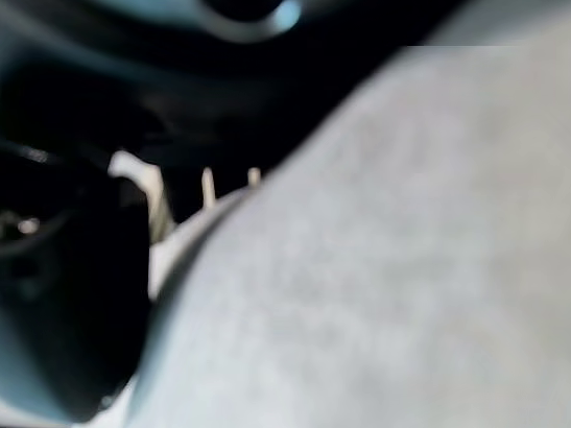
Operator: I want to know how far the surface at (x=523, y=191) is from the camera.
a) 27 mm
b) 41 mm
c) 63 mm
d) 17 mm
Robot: c) 63 mm
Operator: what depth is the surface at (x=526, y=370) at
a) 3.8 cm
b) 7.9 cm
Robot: a) 3.8 cm
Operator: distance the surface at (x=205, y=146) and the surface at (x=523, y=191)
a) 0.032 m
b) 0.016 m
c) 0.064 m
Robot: c) 0.064 m
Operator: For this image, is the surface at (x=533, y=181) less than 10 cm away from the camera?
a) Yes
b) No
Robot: a) Yes
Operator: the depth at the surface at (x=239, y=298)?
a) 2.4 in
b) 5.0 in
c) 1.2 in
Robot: a) 2.4 in
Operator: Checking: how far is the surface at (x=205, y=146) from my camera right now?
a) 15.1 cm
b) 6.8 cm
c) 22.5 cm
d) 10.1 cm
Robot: b) 6.8 cm
